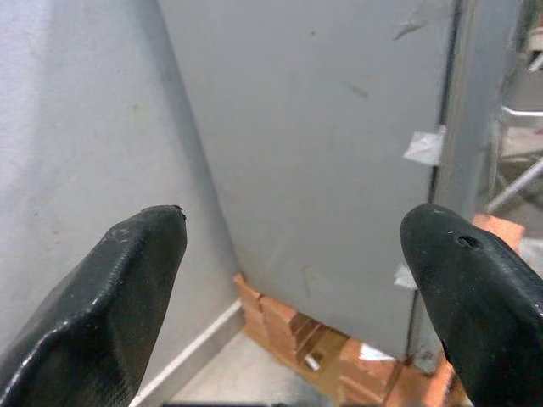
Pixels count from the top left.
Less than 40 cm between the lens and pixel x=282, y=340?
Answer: no
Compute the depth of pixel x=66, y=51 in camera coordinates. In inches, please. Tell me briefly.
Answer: The camera is separated from pixel x=66, y=51 by 20.9 in.
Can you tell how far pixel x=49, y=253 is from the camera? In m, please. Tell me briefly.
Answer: In camera coordinates, pixel x=49, y=253 has a depth of 0.579 m.
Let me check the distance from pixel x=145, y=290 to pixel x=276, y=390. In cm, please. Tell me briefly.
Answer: Measured point to point, pixel x=145, y=290 and pixel x=276, y=390 are 94.1 cm apart.
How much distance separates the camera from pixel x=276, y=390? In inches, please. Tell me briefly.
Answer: The camera sees pixel x=276, y=390 at a depth of 34.8 in.
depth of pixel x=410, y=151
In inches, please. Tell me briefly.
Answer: The camera sees pixel x=410, y=151 at a depth of 14.8 in.
